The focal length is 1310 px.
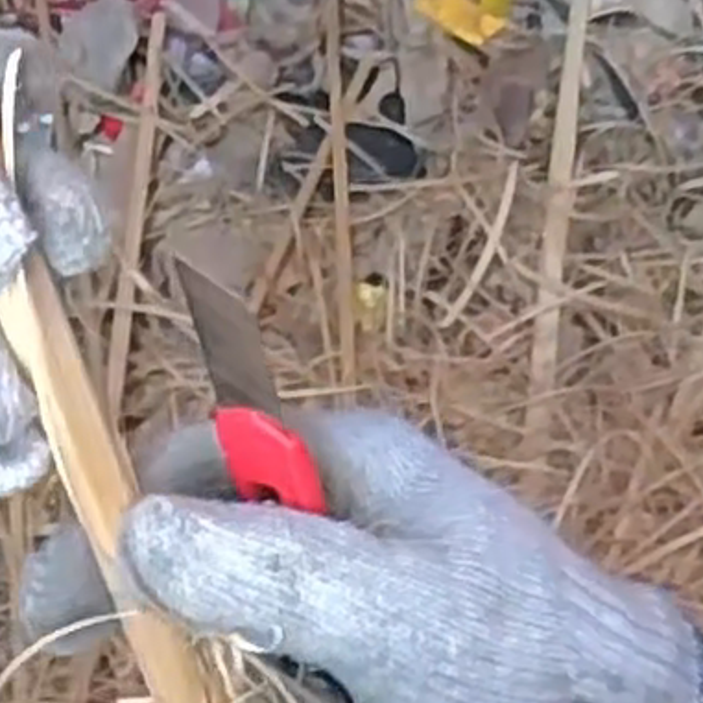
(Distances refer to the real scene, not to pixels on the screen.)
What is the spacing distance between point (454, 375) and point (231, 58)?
0.350 m

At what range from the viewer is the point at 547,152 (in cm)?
109.7

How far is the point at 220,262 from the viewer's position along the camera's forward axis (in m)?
1.009

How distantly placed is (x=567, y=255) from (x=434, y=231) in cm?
10.8

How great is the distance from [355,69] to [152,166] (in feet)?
0.649

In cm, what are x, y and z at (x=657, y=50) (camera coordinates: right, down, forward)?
(28.4, -28.0, 122.9)

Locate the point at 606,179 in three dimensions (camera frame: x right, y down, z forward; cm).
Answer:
(20.9, -14.1, 108.3)

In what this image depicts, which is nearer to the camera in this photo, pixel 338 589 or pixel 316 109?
pixel 338 589

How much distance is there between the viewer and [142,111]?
1051 millimetres

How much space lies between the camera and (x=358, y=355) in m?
0.958

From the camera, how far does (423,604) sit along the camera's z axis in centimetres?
27.7

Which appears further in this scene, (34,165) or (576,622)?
(576,622)

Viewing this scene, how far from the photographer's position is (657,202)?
3.551 feet

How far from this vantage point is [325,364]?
0.943 m

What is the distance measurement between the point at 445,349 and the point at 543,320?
7.9 centimetres

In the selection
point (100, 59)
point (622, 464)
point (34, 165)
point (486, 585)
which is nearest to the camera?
point (34, 165)

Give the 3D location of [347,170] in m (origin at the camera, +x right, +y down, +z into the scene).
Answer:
(-0.003, -0.143, 1.029)

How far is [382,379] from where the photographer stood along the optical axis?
3.122 ft

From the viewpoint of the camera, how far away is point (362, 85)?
1.093 metres

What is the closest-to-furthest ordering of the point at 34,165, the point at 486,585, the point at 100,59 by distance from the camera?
the point at 34,165 < the point at 486,585 < the point at 100,59

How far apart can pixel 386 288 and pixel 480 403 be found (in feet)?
0.383

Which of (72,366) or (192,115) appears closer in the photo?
(72,366)

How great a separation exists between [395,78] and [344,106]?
54mm
